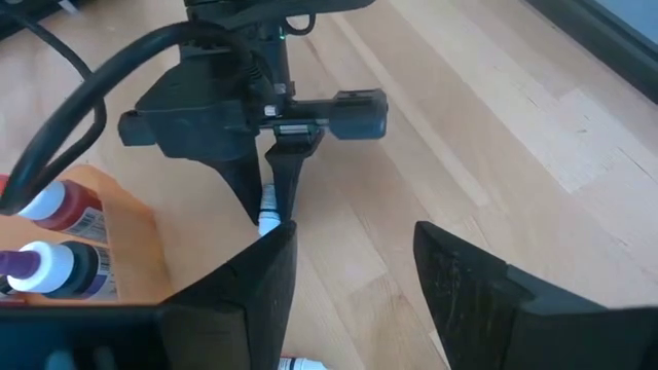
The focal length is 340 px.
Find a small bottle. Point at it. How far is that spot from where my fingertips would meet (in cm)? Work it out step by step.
Where the fingertips would meet: pixel (361, 241), depth: about 10.9 cm
Small bottle: pixel (65, 210), depth: about 21.5 cm
Ahead = object depth - fingertip depth = 21.5 - 10.9 = 10.6 cm
Right of the fingertips: about -18.2 cm
Down from the fingertips: about -0.2 cm
Distance = sqrt(ahead^2 + right^2 + down^2) = sqrt(10.6^2 + (-18.2)^2 + (-0.2)^2) = 21.1 cm
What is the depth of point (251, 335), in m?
0.060
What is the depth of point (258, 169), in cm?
25.2
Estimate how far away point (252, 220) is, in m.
0.264
